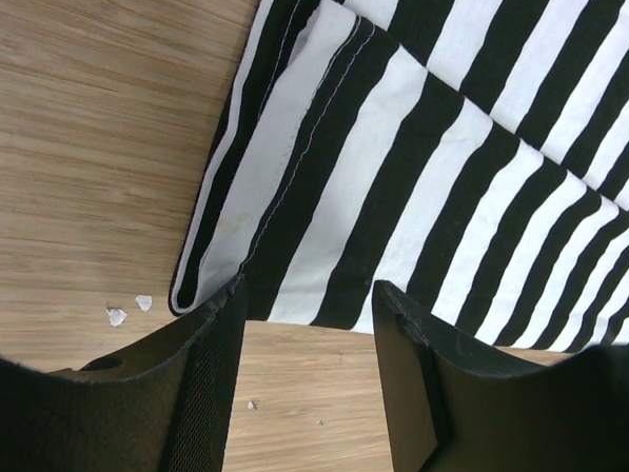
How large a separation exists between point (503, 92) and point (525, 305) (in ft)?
0.391

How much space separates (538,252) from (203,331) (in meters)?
0.184

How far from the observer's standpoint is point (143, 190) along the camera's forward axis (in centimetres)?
12.7

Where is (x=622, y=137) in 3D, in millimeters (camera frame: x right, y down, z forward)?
(151, -48, 198)

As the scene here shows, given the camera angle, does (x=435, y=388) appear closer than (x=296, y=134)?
Yes

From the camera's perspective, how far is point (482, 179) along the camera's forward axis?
0.173 m

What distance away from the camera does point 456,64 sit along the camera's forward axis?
14.6cm

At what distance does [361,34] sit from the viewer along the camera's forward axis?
0.118 metres

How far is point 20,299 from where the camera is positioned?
12.9 centimetres

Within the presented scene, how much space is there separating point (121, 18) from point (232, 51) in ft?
0.095

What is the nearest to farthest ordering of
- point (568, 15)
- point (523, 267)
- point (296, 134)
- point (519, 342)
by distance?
point (296, 134) < point (568, 15) < point (523, 267) < point (519, 342)

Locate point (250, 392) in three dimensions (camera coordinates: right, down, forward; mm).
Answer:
(-29, 70, 186)

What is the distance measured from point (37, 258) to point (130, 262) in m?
0.026

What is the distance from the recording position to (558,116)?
0.176 meters

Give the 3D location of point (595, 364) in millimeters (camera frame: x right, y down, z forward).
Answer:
(26, 12, 37)

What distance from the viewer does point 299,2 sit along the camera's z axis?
4.58 inches

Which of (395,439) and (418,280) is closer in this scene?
(395,439)

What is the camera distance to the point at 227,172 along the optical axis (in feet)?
0.417

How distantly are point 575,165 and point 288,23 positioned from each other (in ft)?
0.509

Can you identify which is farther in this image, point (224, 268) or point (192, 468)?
point (224, 268)

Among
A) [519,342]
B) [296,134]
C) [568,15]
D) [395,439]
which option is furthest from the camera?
[519,342]

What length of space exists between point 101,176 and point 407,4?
0.108 meters

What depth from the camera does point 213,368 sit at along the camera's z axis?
0.321ft
